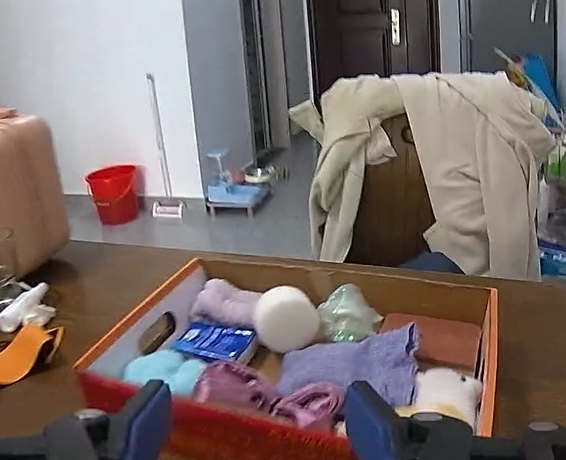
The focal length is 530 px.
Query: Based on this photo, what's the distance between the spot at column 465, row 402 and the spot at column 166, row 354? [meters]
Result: 0.26 m
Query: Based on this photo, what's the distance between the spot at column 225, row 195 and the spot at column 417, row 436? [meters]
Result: 2.98 m
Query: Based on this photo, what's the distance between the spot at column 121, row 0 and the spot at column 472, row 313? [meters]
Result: 2.87 m
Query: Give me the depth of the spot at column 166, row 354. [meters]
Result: 0.47 m
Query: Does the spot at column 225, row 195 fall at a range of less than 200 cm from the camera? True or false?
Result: False
